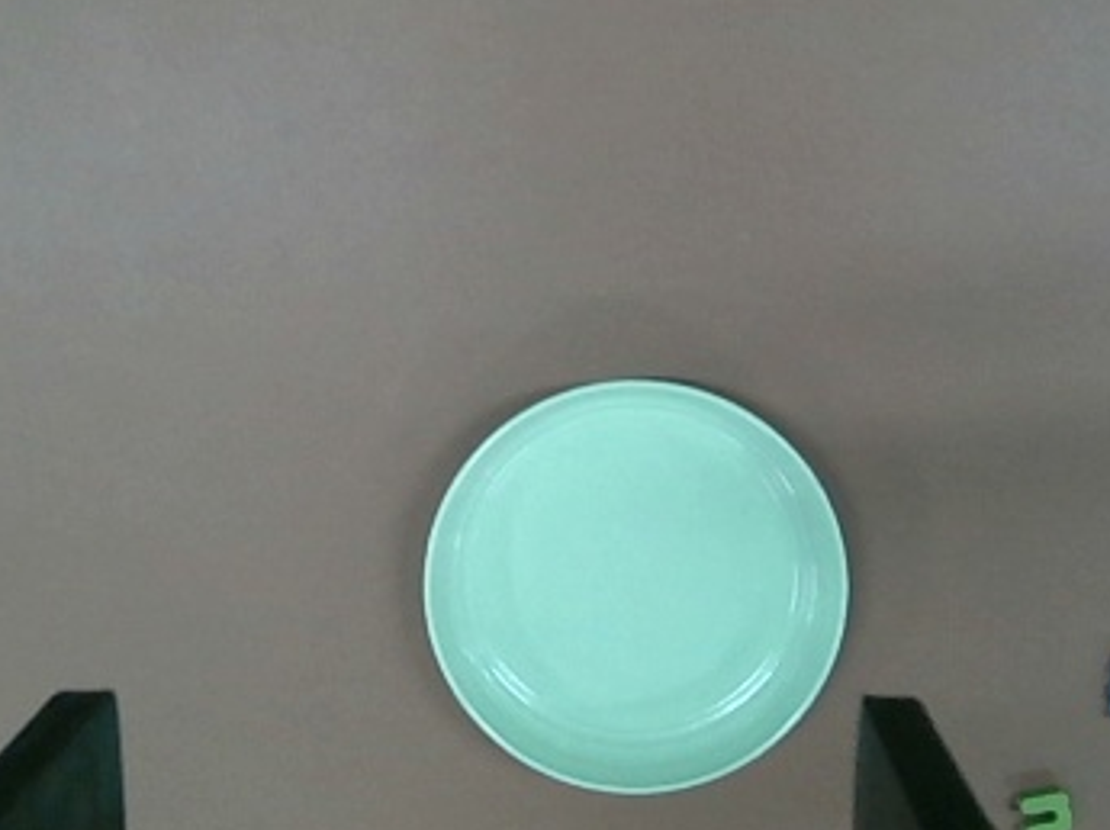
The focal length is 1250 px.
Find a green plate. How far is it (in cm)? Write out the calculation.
Pixel: (638, 574)
Endpoints: (426, 587), (844, 587)
Size in pixels = 844 - 426 = 418 px
True size: about 20.3 cm
Depth = focal length * true size / size in pixels = 1250 * 20.3 / 418 = 60.7 cm
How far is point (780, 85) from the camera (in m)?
0.600
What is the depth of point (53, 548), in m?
0.618
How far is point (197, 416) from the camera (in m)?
0.612
